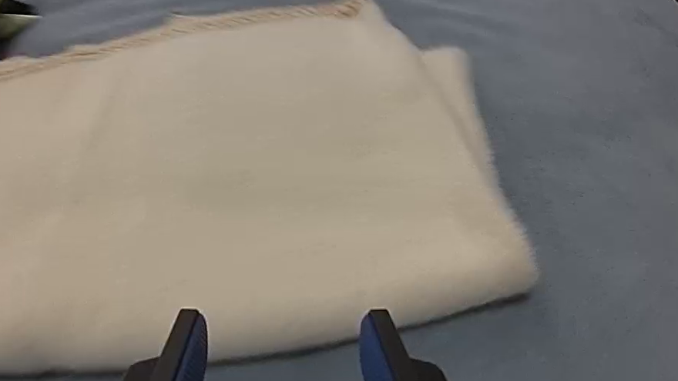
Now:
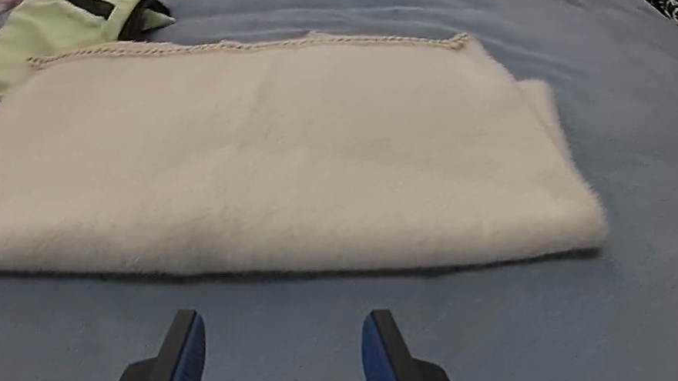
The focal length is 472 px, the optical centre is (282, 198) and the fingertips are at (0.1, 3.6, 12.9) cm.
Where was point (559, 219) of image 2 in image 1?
[474, 264]
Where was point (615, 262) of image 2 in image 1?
[549, 307]
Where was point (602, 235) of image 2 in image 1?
[530, 283]
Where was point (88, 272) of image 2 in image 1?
out of view
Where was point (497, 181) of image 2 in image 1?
[391, 213]
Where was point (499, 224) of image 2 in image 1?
[392, 281]
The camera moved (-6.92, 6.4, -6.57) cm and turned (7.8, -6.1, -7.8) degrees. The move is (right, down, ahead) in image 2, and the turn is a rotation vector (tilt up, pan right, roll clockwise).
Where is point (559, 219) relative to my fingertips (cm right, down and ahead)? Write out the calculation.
Same point in image 1: (474, 264)
Lens distortion: noticeable, but triangulation still works here
Without the rotation = (474, 264) rotated by (-7.8, 6.1, 7.8) degrees = (527, 368)
Disparity in y = 368 - 219 = 149 px
Pixels from centre = 368 - 198 = 170 px
Depth = (focal length · move down - pixels from centre · move ahead) / disparity = (472 · 6.4 - 170 · (-6.57)) / 149 = (3020.8 - (-1116.9)) / 149 = 4137.7 / 149 = 27.8 cm
Right of the camera ≈ 18.7 cm
Down from the camera ≈ 1.5 cm
From the fingertips = (right, down, depth) - fingertips = (18.7, 1.5, 27.8) - (0.1, 3.6, 12.9) = (18.6, -2.1, 14.9) cm
Is that point where the fingertips would close? no
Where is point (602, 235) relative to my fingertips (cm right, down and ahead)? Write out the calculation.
Same point in image 1: (530, 283)
Lens distortion: noticeable, but triangulation still works here
Without the rotation = (530, 283) rotated by (-7.8, 6.1, 7.8) degrees = (590, 400)
Disparity in y = 400 - 235 = 165 px
Pixels from centre = 400 - 198 = 202 px
Depth = (focal length · move down - pixels from centre · move ahead) / disparity = (472 · 6.4 - 202 · (-6.57)) / 165 = (3020.8 - (-1327.14)) / 165 = 4347.94 / 165 = 26.4 cm
Right of the camera ≈ 21.5 cm
Down from the camera ≈ 2.5 cm
From the fingertips = (right, down, depth) - fingertips = (21.5, 2.5, 26.4) - (0.1, 3.6, 12.9) = (21.4, -1.1, 13.5) cm
Is that point where the fingertips would close? no
